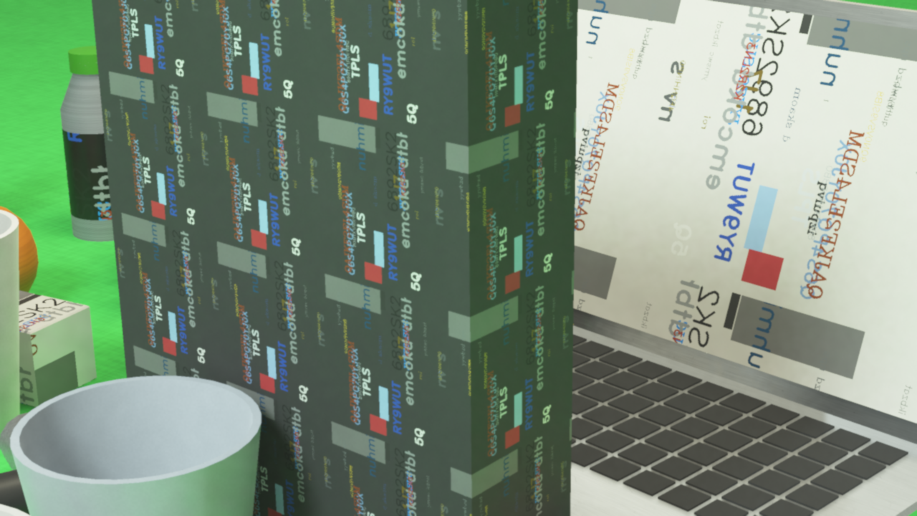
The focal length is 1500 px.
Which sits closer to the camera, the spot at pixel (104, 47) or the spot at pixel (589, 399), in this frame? The spot at pixel (104, 47)
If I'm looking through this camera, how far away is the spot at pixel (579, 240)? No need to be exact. About 822 millimeters
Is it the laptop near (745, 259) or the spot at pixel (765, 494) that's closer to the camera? The spot at pixel (765, 494)
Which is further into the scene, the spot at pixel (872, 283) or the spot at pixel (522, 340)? The spot at pixel (872, 283)
